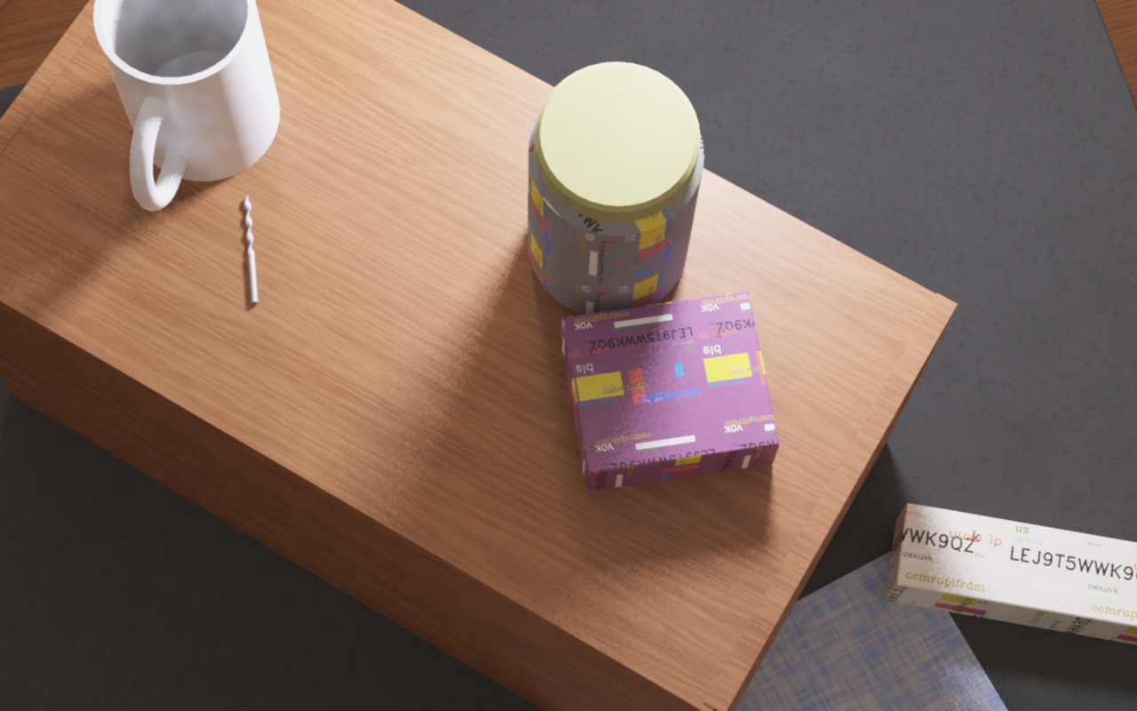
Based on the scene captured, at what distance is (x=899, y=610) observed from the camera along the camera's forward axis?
1207 millimetres

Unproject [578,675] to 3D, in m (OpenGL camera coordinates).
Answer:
(0.005, -0.152, -1.054)

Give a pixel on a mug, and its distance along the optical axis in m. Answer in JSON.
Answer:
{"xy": [196, 108], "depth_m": 0.980}

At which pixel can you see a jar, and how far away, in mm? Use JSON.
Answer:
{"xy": [612, 187], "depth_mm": 919}

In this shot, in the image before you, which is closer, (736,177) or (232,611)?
(232,611)

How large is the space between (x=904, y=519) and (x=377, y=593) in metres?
0.28

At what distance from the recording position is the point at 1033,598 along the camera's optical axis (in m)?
1.17

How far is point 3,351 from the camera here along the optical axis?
1136 mm

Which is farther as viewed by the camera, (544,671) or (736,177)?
(736,177)

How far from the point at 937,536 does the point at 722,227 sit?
240 millimetres

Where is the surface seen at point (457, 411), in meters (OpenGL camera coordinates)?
(-0.051, -0.026, -1.015)

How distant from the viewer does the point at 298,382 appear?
1.02 meters

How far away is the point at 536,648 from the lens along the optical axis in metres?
1.05

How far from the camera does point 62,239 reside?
1.04 m

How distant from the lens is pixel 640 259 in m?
0.96

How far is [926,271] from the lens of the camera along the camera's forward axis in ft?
4.18

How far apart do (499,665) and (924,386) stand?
0.30 m

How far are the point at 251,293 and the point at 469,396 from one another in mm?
112

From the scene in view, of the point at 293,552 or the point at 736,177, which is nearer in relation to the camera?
the point at 293,552
